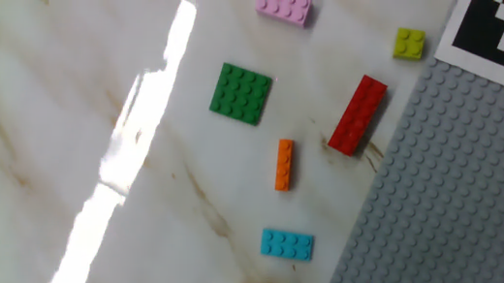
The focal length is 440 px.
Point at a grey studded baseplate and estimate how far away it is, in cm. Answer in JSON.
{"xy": [481, 234], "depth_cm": 26.6}
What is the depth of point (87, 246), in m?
0.29
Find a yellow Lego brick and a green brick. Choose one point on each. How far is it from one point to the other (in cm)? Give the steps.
Yellow Lego brick: pixel (410, 38), depth ≈ 26.1 cm
Green brick: pixel (242, 88), depth ≈ 27.8 cm
Offset across the image ≈ 10.5 cm
Depth offset = 27.8 - 26.1 = 1.7 cm
Straight-line distance = √(offset across the image² + depth offset²) = √(10.5² + 1.7²) = 10.6 cm
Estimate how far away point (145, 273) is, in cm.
29.1
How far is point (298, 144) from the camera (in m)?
0.28
